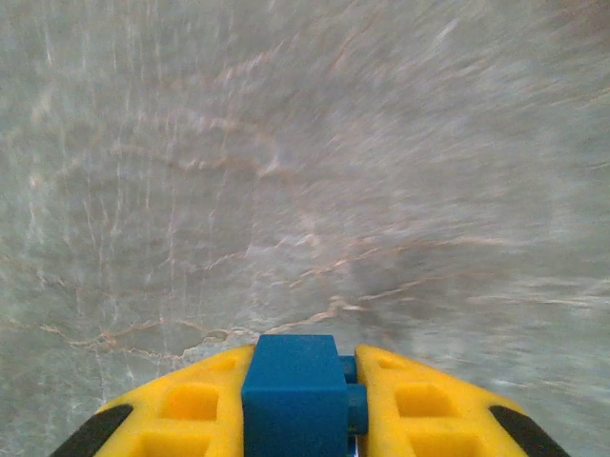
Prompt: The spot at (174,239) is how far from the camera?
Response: About 0.184 m from the camera.

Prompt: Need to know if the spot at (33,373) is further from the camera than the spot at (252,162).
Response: Yes

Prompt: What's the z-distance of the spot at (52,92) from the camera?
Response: 0.218 m from the camera.

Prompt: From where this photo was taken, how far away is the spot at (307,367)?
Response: Looks like 0.080 m.

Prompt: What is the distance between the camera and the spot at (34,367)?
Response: It's about 0.207 m away.

